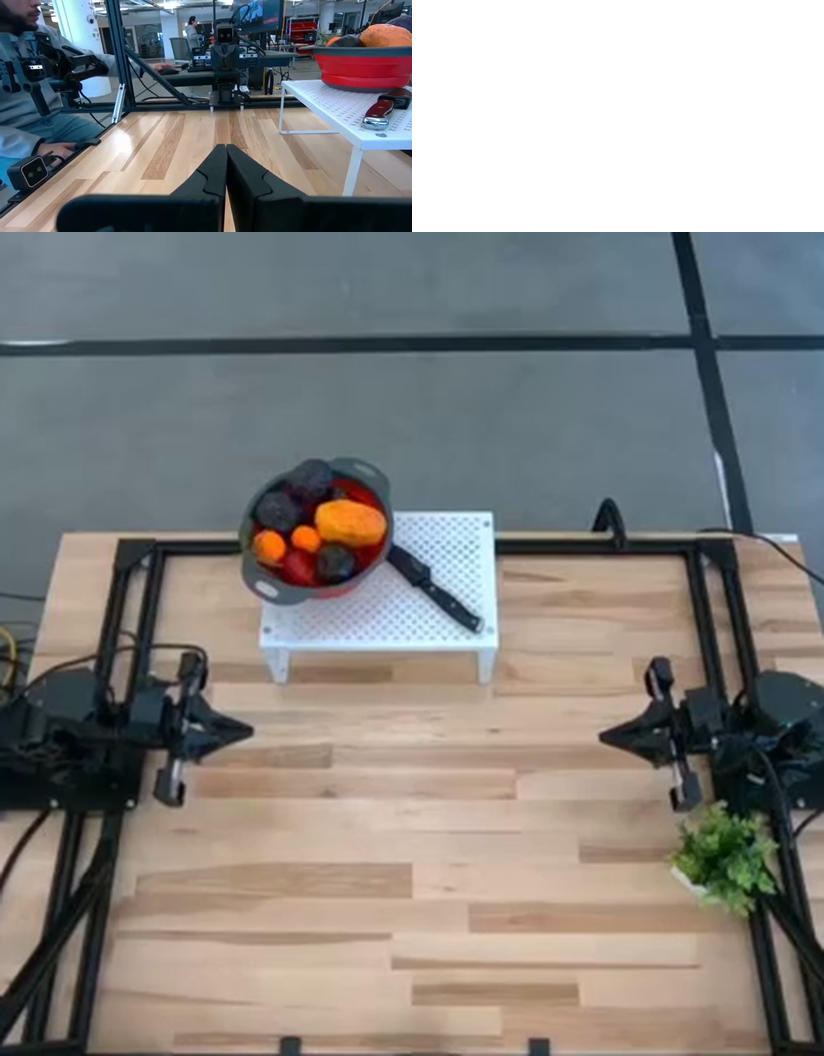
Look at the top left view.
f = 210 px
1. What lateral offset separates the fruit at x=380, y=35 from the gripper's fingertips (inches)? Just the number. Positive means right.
11.0
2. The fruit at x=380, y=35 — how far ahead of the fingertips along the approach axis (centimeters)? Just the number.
27.7
